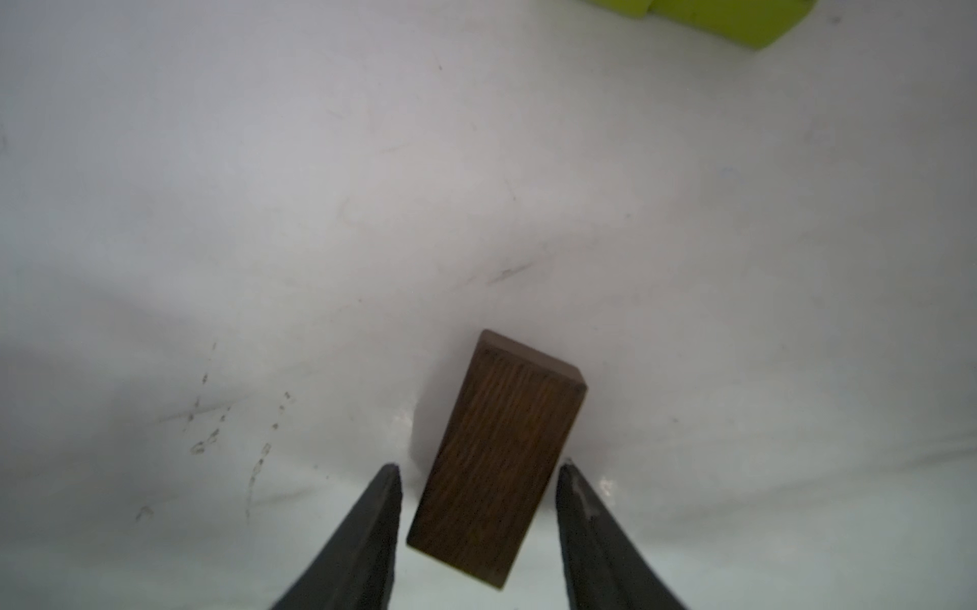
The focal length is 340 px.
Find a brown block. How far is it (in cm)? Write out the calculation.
Pixel: (520, 397)
Endpoints: (443, 438), (547, 482)
Size in pixels = √((547 − 443)² + (482 − 438)²) = 113 px
Actual size ≈ 2.9 cm
Distance = focal length × actual size / size in pixels = 340 × 2.9 / 113 = 8.7 cm
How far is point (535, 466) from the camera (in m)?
0.088
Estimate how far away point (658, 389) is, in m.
0.096
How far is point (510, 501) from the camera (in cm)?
9.0
